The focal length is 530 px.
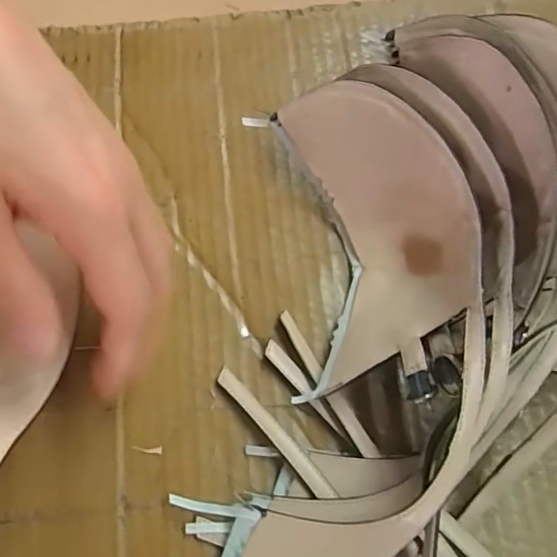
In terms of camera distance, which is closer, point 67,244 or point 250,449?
point 67,244

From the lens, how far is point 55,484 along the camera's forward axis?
0.814 ft

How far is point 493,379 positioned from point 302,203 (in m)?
0.144

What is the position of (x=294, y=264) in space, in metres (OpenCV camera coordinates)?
(0.008, -0.008, 0.290)

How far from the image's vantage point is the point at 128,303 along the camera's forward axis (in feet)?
0.596

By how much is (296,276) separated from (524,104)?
5.31 inches

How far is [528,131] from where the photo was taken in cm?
23.4

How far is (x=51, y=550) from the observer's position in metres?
0.237

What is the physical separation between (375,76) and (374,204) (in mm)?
63

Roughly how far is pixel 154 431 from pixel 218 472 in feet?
0.120

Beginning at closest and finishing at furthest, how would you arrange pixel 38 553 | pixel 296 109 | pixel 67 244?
1. pixel 67 244
2. pixel 38 553
3. pixel 296 109

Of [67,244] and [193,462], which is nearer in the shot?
[67,244]

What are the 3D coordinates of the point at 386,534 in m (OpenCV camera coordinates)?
(0.043, 0.101, 0.211)

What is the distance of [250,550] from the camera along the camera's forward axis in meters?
0.227

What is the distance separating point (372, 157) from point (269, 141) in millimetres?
73

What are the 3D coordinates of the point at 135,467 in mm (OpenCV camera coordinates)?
(-67, 89, 250)

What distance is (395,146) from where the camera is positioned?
0.257 metres

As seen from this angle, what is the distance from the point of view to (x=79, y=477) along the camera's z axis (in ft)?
0.814

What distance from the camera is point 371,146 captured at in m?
0.265

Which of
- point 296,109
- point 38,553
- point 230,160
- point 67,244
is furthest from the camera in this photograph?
point 230,160

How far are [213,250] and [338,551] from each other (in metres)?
0.160

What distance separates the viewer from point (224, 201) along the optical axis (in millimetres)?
303

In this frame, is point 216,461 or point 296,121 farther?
point 296,121
